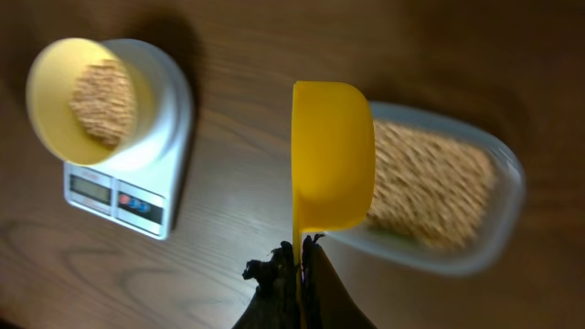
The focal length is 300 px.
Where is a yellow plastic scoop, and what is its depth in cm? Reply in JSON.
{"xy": [332, 138], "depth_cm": 10.1}
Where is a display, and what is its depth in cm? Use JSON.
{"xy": [88, 188], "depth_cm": 37.1}
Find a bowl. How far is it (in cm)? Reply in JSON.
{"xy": [393, 247], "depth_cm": 25.0}
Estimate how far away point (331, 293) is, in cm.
6.5
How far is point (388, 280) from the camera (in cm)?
32.3
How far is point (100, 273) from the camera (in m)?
0.408
